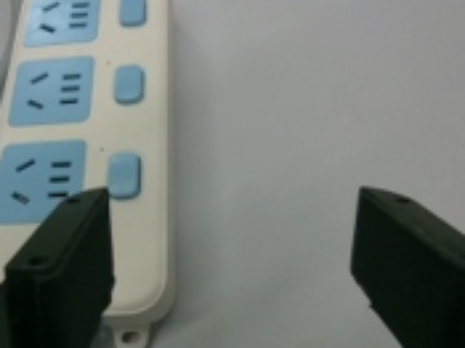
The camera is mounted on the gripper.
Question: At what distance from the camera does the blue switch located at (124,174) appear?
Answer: 158mm

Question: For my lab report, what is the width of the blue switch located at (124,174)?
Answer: 12mm

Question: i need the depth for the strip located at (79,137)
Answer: 167mm

